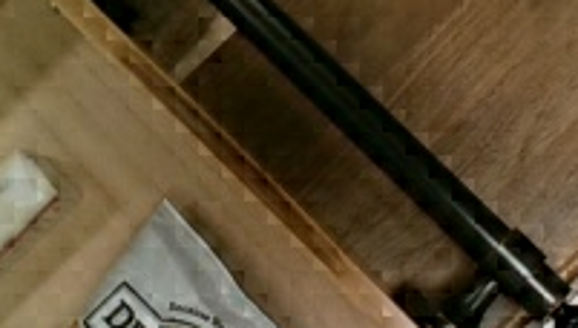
**Give the 3D distance separating the spot at pixel (217,73) and the drawer located at (47,231). Tell me briefly.**
About 4.6 in.

**From the camera, how far is the drawer located at (47,231)? Tell me briefly.**
Estimated at 18.2 in.

**Give me the range from the camera to the cutting board located at (567,102). Tell me briefly.**
Roughly 17.6 in.

**Can you tell how far the spot at pixel (179,208) is from the camera? Answer in a sentence.**
I'd say 17.9 in.

